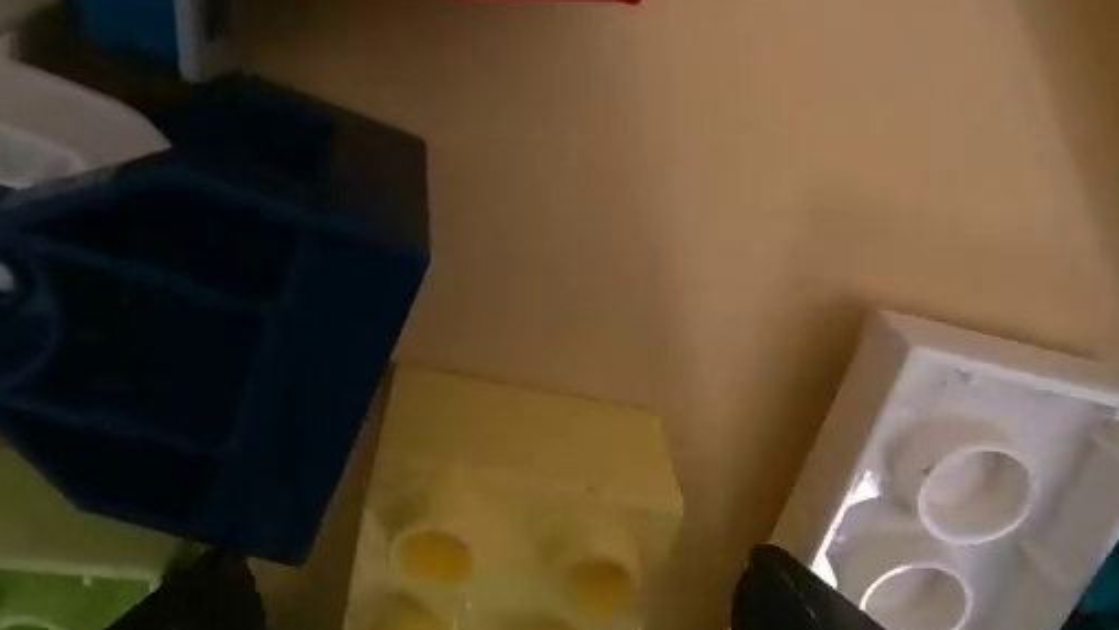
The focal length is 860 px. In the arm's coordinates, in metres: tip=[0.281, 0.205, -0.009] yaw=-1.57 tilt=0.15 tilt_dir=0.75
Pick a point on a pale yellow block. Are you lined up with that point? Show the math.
Pale yellow block: pixel (505, 565)
Spot straight below the gripper: (494, 595)
Offset right in the image ≈ 0.001 m
Offset up in the image ≈ 0.006 m
Image right, in the arm's axes = (cos(yaw), sin(yaw)) = (cos(-1.57), sin(-1.57)) = (0.001, -1.000)
Image up, in the arm's axes = (-sin(yaw), cos(yaw)) = (1.000, 0.001)
Move = offset right * image right + offset up * image up = 0.001 * (0.001, -1.000) + 0.006 * (1.000, 0.001) = (0.006, -0.001) m
Target = tip + move = (0.281, 0.205) + (0.006, -0.001) = (0.287, 0.204) m
Distance to move = sqrt(0.006^2 + (-0.001)^2) = 0.006 m
Lined up (within 0.02 m)? 0.006 < 0.02, so yes
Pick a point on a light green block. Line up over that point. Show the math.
Light green block: pixel (12, 593)
Spot straight below the gripper: (494, 595)
Offset right in the image ≈ -0.048 m
Offset up in the image ≈ 0.006 m
Image right, in the arm's axes = (cos(yaw), sin(yaw)) = (cos(-1.57), sin(-1.57)) = (0.001, -1.000)
Image up, in the arm's axes = (-sin(yaw), cos(yaw)) = (1.000, 0.001)
Move = offset right * image right + offset up * image up = -0.048 * (0.001, -1.000) + 0.006 * (1.000, 0.001) = (0.006, 0.048) m
Target = tip + move = (0.281, 0.205) + (0.006, 0.048) = (0.287, 0.253) m
Distance to move = sqrt(0.006^2 + 0.048^2) = 0.048 m
Lined up to begin with (within 0.02 m)? 0.048 >= 0.02, so no
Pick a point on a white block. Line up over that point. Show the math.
White block: pixel (935, 518)
Spot straight below the gripper: (494, 595)
Offset right in the image ≈ 0.050 m
Offset up in the image ≈ 0.005 m
Image right, in the arm's axes = (cos(yaw), sin(yaw)) = (cos(-1.57), sin(-1.57)) = (0.001, -1.000)
Image up, in the arm's axes = (-sin(yaw), cos(yaw)) = (1.000, 0.001)
Move = offset right * image right + offset up * image up = 0.050 * (0.001, -1.000) + 0.005 * (1.000, 0.001) = (0.005, -0.050) m
Target = tip + move = (0.281, 0.205) + (0.005, -0.050) = (0.286, 0.155) m
Distance to move = sqrt(0.005^2 + (-0.050)^2) = 0.050 m
Lined up to begin with (within 0.02 m)? 0.050 >= 0.02, so no
